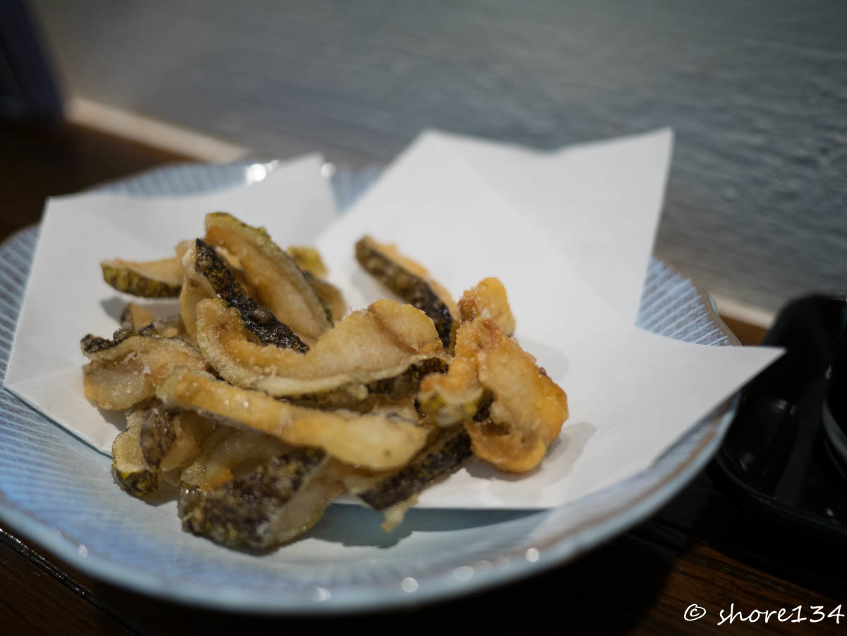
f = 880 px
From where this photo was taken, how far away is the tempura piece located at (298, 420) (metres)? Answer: 0.233
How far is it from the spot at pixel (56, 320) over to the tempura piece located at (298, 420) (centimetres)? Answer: 13.3
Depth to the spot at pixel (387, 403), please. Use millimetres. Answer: 258
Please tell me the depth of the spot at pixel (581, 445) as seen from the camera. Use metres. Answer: 0.257
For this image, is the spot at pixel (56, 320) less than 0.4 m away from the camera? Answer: Yes
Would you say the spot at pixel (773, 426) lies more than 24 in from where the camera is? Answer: No
